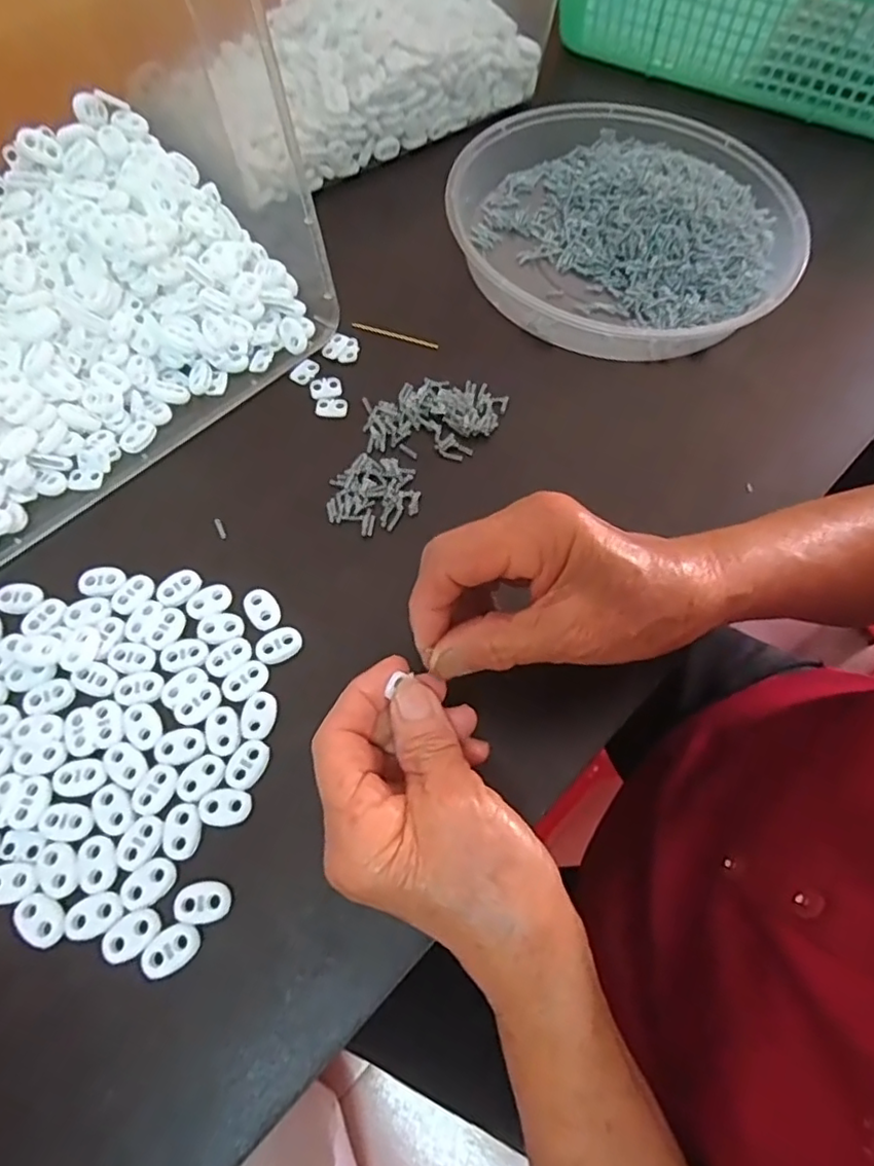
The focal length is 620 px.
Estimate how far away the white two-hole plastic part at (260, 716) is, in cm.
29.2
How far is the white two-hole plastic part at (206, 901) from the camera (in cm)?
25.6
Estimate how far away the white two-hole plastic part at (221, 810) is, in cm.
27.2
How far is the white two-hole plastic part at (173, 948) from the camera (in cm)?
24.6
